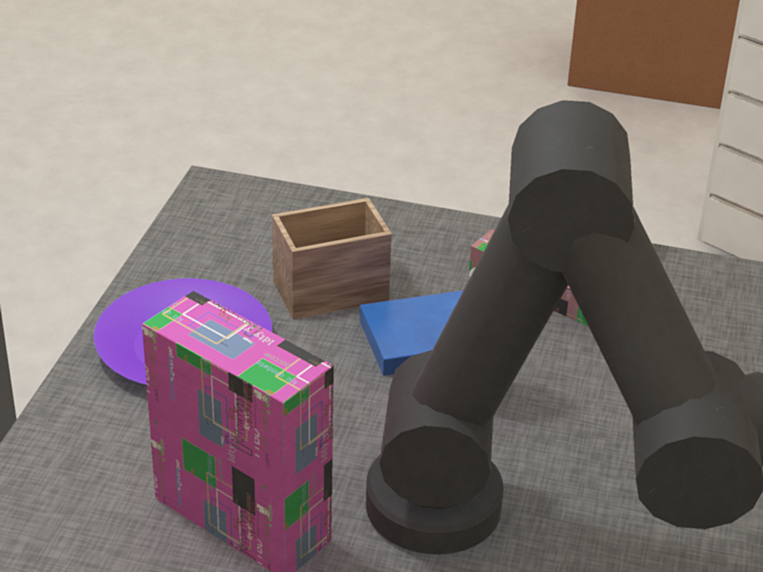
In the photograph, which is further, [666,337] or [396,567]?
[396,567]

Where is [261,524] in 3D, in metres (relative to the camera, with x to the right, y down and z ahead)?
(-0.104, 0.207, 1.370)

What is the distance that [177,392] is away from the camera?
4.451ft

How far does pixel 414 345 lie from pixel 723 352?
12.99 inches

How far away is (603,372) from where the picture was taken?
163.4cm

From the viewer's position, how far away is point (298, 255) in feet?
5.39

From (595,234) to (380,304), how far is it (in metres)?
0.50

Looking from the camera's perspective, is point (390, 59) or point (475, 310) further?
point (390, 59)

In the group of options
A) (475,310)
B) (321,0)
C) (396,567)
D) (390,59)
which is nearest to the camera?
(475,310)

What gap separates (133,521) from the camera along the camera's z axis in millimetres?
1441

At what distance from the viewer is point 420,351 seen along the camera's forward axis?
5.302 ft

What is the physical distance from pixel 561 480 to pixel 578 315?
25.0 cm

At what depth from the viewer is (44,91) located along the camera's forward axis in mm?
3644

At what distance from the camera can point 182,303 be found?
1367 millimetres

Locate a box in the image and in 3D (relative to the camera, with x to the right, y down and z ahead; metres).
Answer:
(241, 431), at (-0.118, 0.122, 1.323)

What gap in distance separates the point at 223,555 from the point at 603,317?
42.7 centimetres

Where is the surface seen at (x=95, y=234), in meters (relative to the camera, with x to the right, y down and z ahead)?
(-0.578, -0.103, 3.186)

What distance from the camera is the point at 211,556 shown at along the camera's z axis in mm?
1409
